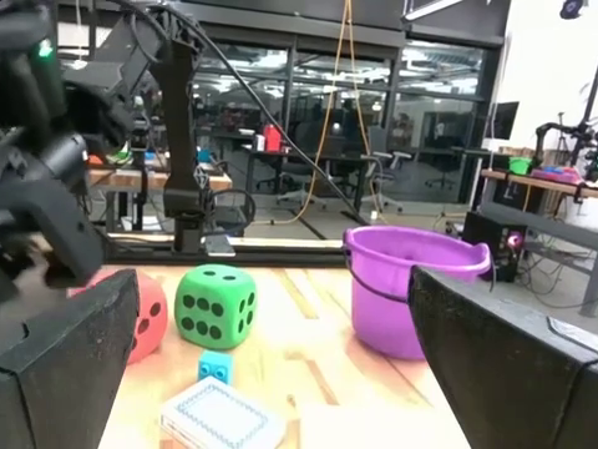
how to center the jaws on the small blue brick at (216, 362)? left or right, up or down, how much
Give it in millimeters.
Answer:
left by 37 mm / down by 213 mm
Along the viewing direction, how far away is the red die at (152, 319) in millimeters?
Answer:
around 446 mm
sideways + vertical offset from gripper axis to the red die at (152, 319)
Give it in millimeters.
Answer:
left by 110 mm / down by 203 mm
Depth reading at the small blue brick at (216, 362) in millimeters?
Answer:
around 396 mm
